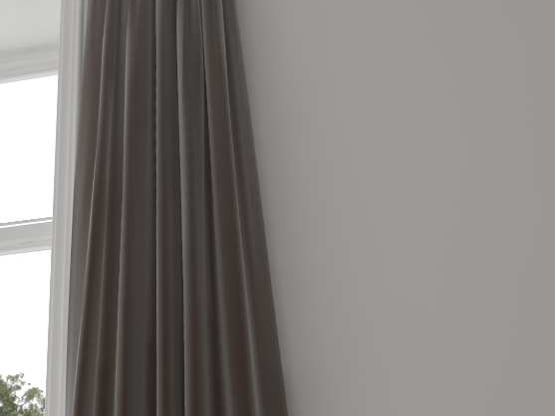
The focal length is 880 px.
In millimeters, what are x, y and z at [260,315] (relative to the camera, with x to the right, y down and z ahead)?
(-38, 239, 1950)

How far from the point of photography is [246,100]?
7.22 ft

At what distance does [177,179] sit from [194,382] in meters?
0.52

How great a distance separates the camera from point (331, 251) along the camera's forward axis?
2.05 metres

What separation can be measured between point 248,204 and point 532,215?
643 millimetres

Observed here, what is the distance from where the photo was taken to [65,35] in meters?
2.46

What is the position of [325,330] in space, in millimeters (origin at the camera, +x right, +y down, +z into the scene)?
(106, 275, 1980)

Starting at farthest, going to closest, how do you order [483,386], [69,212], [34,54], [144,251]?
[34,54], [69,212], [144,251], [483,386]

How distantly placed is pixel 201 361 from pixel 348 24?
38.7 inches

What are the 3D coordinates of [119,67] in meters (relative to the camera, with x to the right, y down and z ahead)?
(-0.41, -0.36, 2.27)

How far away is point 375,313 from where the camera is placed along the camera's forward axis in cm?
198

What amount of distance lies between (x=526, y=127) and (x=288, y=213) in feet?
1.95

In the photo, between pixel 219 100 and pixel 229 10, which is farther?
pixel 229 10

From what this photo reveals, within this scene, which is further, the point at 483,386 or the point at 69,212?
the point at 69,212

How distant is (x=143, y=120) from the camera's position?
2131 millimetres

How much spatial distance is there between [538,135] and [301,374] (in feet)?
2.58

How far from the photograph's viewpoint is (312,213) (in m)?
2.10

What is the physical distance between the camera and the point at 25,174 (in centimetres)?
269

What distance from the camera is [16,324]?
2494 millimetres

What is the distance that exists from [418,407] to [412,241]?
1.24 ft

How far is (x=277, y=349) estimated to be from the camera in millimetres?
1937

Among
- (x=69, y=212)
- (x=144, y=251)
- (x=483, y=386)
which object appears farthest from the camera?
(x=69, y=212)

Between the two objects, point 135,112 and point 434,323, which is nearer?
point 434,323
